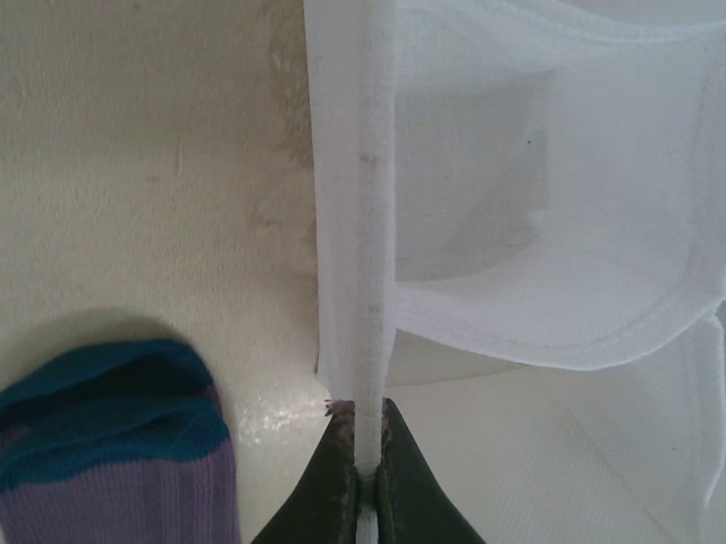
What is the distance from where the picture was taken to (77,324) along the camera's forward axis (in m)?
0.151

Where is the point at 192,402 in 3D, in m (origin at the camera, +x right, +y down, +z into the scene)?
(-0.057, 0.046, 0.150)

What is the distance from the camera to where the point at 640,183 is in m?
0.181

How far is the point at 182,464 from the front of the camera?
0.154m

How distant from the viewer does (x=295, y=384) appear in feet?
0.572

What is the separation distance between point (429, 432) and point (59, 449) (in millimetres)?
129

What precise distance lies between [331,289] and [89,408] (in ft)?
0.289

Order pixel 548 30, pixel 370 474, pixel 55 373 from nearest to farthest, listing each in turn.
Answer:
pixel 370 474 < pixel 55 373 < pixel 548 30

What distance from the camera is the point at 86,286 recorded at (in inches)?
5.83

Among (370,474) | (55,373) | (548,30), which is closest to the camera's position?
(370,474)

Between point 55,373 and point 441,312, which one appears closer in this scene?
point 55,373

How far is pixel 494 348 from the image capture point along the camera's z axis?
17.5 cm

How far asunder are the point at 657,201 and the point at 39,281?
0.771 ft

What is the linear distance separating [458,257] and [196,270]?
0.332ft

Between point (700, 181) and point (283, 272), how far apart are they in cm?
17.4

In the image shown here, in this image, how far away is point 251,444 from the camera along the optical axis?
177 millimetres

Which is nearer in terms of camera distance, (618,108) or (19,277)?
(19,277)

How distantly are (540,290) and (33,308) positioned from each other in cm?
18.8

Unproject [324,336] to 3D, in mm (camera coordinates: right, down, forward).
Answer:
(-13, 26, 171)

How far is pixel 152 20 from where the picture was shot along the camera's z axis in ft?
0.434

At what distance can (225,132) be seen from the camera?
145 mm

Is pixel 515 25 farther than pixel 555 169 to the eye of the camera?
No

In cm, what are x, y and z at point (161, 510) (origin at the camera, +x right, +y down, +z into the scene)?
(-7.3, 8.9, 16.1)
